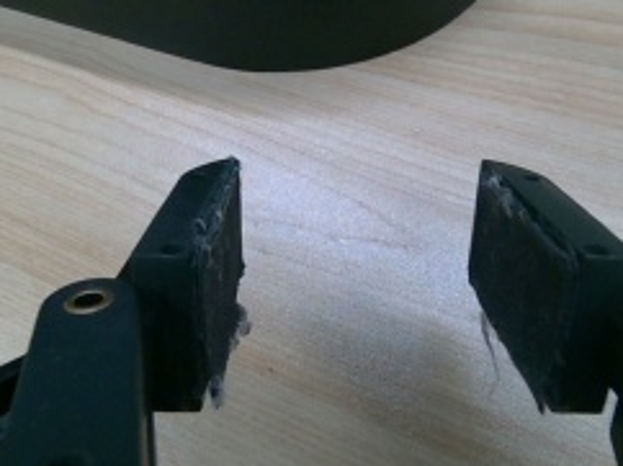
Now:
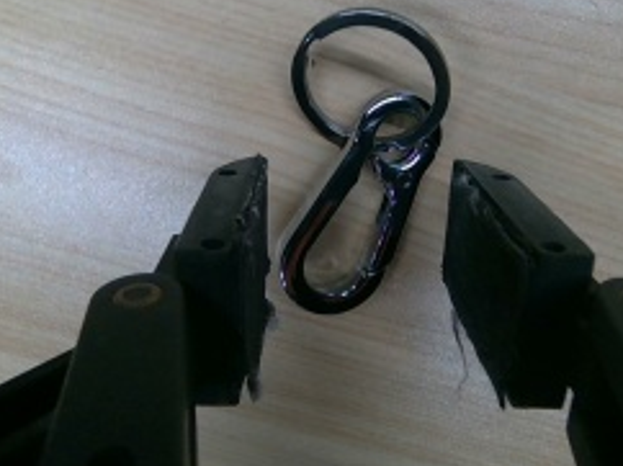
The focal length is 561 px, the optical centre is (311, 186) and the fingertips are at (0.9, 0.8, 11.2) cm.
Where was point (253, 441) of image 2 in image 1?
out of view
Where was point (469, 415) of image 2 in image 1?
out of view
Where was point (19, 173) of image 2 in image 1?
[425, 246]
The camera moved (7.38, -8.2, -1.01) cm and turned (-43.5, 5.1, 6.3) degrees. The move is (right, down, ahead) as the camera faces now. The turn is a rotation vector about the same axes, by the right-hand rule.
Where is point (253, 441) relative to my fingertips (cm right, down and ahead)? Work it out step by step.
Match in image 1: out of view, so can't triangulate
Estimated depth ≈ 13.1 cm
Right of the camera = (x − centre x) × depth ÷ focal length = (253 − 311) × 13.1 ÷ 561 = -1.4 cm
Down from the camera = (y − centre y) × depth ÷ focal length = (441 − 186) × 13.1 ÷ 561 = 6.0 cm
Offset = (right, down, depth) − fingertips = (-1.4, 6.0, 13.1) − (0.9, 0.8, 11.2) = (-2.3, 5.2, 1.9) cm
Between the fingers? no
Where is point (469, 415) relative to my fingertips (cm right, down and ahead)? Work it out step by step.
Match in image 1: out of view, so can't triangulate
Estimated depth ≈ 12.9 cm
Right of the camera = (x − centre x) × depth ÷ focal length = (469 − 311) × 12.9 ÷ 561 = 3.6 cm
Down from the camera = (y − centre y) × depth ÷ focal length = (415 − 186) × 12.9 ÷ 561 = 5.3 cm
Offset = (right, down, depth) − fingertips = (3.6, 5.3, 12.9) − (0.9, 0.8, 11.2) = (2.7, 4.5, 1.7) cm
Between the fingers? no
